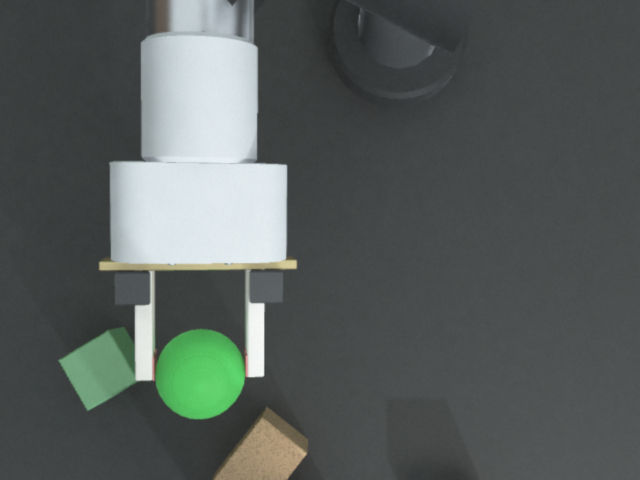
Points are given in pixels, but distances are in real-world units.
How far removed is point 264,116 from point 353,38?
0.321 ft

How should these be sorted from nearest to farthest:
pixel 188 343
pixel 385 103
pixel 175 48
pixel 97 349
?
pixel 175 48 < pixel 188 343 < pixel 97 349 < pixel 385 103

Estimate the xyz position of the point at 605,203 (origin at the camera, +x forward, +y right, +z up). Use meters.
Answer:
(0.590, 0.238, 0.030)

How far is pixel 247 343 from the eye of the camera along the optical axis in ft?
1.47

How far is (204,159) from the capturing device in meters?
0.41

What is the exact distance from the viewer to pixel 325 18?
601 mm

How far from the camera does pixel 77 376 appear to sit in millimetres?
537

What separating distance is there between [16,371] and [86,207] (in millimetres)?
146

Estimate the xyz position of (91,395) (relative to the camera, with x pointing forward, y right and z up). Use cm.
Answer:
(53.6, -17.3, -11.8)

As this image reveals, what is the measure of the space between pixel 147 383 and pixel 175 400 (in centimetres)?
15.8

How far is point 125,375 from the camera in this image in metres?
0.54

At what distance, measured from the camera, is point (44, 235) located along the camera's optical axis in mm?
588

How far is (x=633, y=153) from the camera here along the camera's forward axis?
1.944 ft

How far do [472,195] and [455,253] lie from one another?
1.99 inches

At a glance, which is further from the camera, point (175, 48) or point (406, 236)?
point (406, 236)

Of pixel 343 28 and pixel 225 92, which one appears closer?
pixel 225 92

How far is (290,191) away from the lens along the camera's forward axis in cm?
59.1
